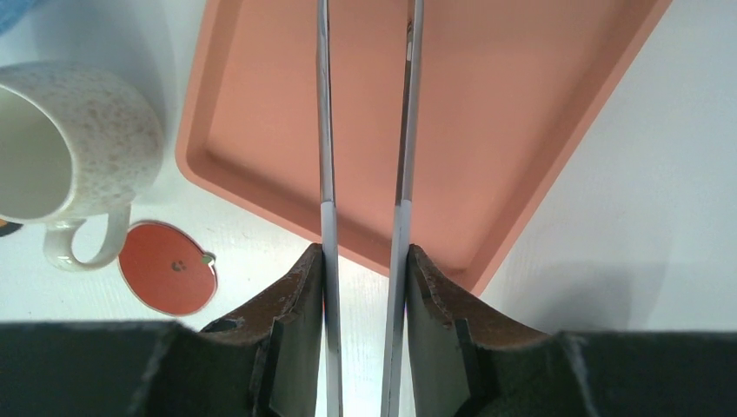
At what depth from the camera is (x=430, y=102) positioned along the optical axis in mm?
242

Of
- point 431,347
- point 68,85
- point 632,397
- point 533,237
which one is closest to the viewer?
point 632,397

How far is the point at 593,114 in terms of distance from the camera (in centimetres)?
21.6

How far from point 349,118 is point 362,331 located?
0.181 m

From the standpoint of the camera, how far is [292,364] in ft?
0.247

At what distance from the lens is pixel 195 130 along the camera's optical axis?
0.784 feet

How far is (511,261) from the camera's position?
0.956ft

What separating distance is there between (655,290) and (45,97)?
420mm

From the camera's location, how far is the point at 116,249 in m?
0.264

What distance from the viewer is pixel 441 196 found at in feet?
0.862

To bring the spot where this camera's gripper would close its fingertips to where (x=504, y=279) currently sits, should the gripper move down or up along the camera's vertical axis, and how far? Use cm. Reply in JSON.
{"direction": "down", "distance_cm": 3.9}

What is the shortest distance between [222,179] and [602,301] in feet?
0.996

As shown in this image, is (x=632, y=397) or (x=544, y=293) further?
(x=544, y=293)

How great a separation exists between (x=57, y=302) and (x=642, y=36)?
0.485 meters

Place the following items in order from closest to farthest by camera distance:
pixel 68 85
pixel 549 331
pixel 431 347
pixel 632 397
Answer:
pixel 632 397 → pixel 431 347 → pixel 68 85 → pixel 549 331

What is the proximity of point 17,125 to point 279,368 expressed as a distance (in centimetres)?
26.7

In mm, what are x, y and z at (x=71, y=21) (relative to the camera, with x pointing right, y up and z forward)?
(-205, 128, 253)

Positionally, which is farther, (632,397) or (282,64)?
(282,64)

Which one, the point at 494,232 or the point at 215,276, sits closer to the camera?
the point at 494,232

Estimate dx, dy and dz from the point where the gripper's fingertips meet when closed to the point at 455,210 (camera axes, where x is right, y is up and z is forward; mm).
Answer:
(61, 15, 116)

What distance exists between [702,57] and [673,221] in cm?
11.2

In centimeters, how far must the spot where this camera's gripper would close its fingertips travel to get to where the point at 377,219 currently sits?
12.1

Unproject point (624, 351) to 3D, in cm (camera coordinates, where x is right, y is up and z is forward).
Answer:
(2.3, -1.3, 3.3)

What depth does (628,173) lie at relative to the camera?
262 mm

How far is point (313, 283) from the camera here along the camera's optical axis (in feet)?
0.342

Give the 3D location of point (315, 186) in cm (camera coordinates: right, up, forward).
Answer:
(-3.9, 1.6, 26.5)

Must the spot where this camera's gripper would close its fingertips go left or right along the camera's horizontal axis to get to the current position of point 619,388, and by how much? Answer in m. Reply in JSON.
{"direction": "right", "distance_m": 0.023}
